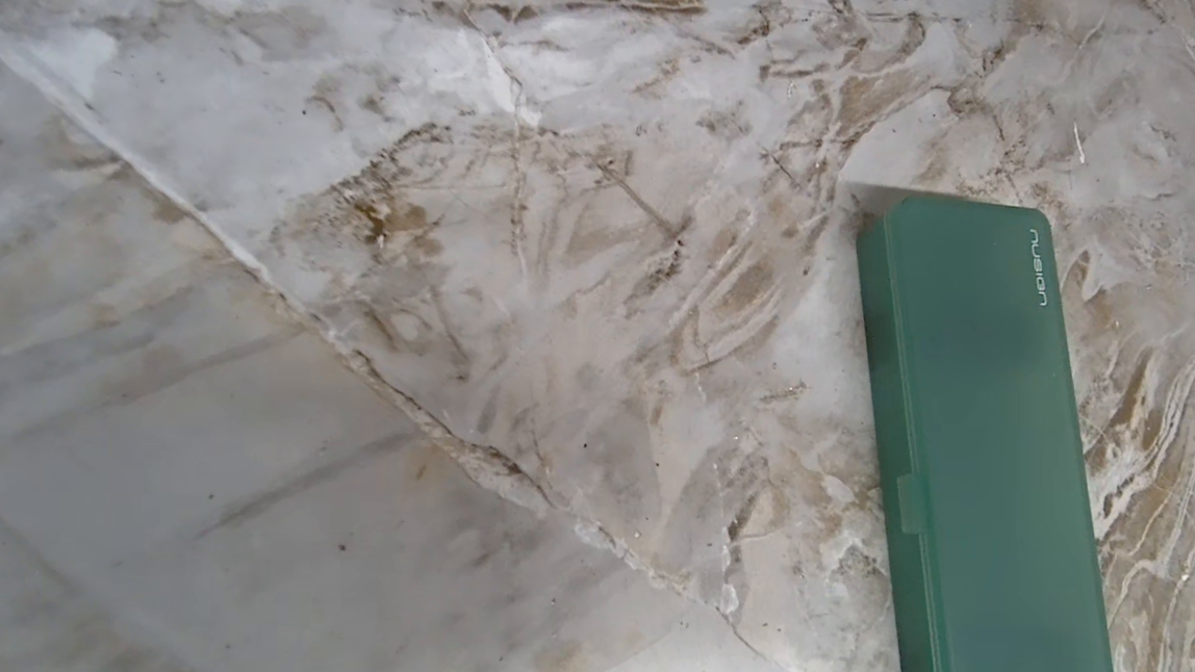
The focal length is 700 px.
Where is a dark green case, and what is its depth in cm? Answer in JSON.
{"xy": [1006, 662], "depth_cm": 22.1}
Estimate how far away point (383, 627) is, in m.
0.19
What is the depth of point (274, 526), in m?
0.18
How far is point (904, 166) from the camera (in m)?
0.27
